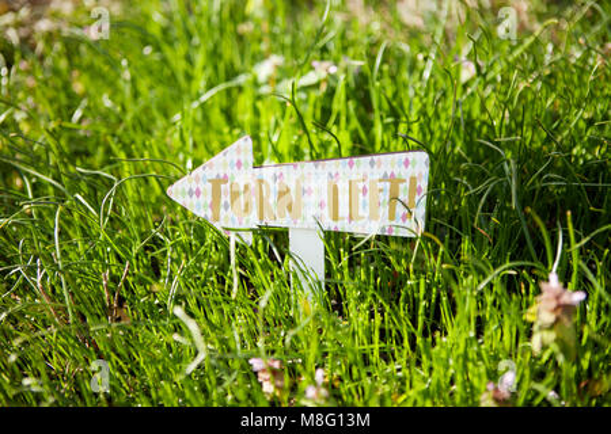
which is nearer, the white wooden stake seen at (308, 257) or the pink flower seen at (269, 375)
pink flower
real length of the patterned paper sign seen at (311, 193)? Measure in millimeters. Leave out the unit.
147
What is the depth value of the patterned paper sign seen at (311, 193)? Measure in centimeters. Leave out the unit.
45.8
